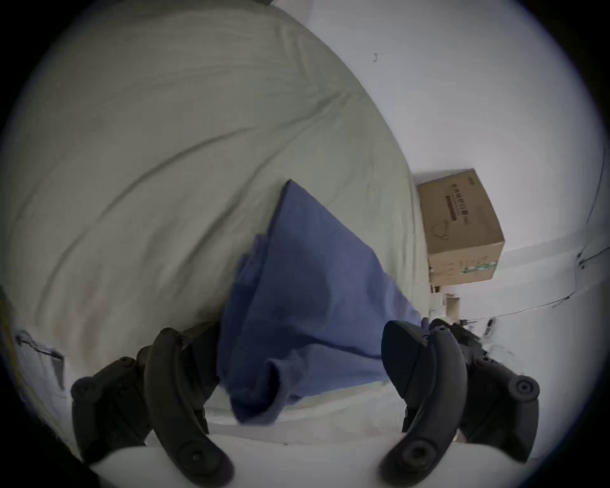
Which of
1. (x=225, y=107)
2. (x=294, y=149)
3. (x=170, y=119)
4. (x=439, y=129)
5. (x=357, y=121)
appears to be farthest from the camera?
(x=439, y=129)

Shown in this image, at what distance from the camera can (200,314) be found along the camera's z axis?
79 millimetres

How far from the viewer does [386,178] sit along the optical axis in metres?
0.383

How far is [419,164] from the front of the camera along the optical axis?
99.4cm

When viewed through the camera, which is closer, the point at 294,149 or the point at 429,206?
the point at 294,149

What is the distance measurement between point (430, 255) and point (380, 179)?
2.597ft

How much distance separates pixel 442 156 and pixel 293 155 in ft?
4.183

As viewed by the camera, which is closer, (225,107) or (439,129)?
(225,107)

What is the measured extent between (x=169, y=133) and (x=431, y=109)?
1.199 meters

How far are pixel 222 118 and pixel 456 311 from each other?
7.274ft

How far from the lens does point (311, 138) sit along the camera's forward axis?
17.4 centimetres

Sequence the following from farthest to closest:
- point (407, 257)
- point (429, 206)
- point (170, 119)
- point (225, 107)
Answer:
point (429, 206), point (407, 257), point (225, 107), point (170, 119)

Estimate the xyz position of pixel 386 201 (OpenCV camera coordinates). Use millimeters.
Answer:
(162, -86, 331)

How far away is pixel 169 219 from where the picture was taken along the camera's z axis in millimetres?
71

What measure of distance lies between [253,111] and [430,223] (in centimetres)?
115.8

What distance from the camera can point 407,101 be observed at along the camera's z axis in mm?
678

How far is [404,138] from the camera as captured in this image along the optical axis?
0.880 m

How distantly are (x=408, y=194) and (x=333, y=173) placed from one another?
1.854 ft

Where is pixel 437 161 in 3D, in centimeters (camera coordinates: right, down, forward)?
(89.1, -56.6, 92.4)

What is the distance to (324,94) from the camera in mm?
233

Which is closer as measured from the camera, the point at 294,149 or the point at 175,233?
the point at 175,233

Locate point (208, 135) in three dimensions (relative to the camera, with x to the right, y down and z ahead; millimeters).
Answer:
(-61, -69, 90)

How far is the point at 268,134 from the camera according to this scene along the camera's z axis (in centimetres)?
12.9
